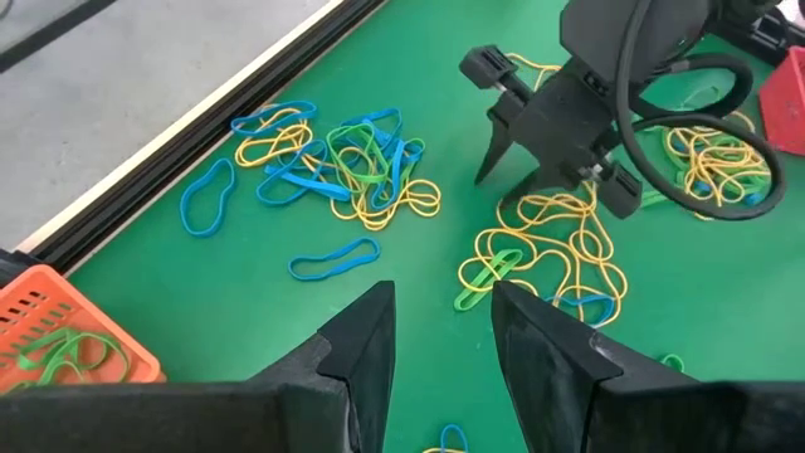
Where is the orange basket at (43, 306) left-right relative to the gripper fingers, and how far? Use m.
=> 0.260 m left
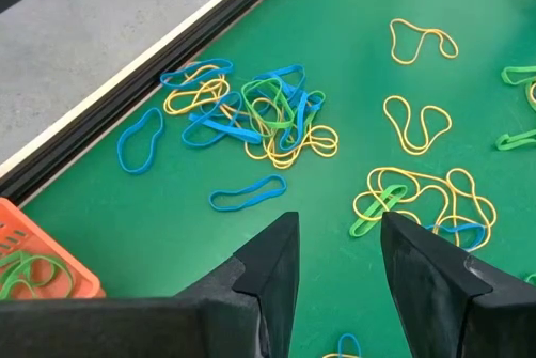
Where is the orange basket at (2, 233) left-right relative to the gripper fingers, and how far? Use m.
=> 0.259 m left
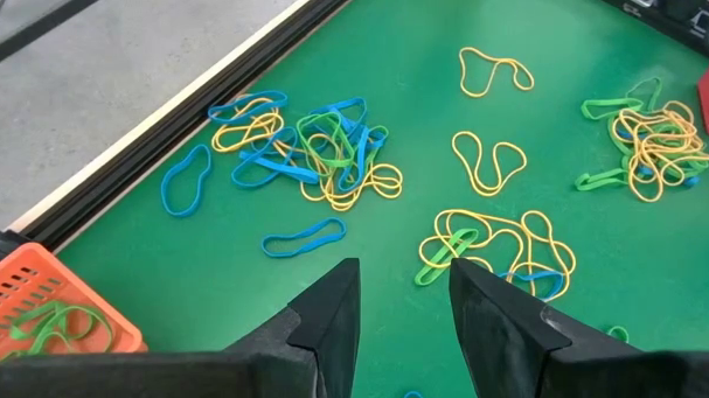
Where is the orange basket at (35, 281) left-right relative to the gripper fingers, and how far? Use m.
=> 0.259 m left
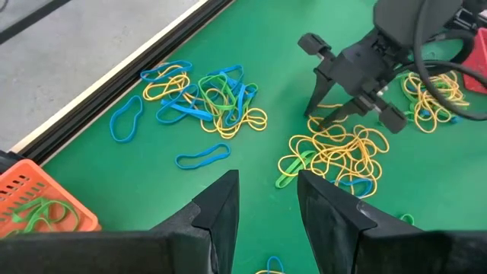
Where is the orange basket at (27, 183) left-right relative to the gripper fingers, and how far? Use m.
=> 0.258 m left
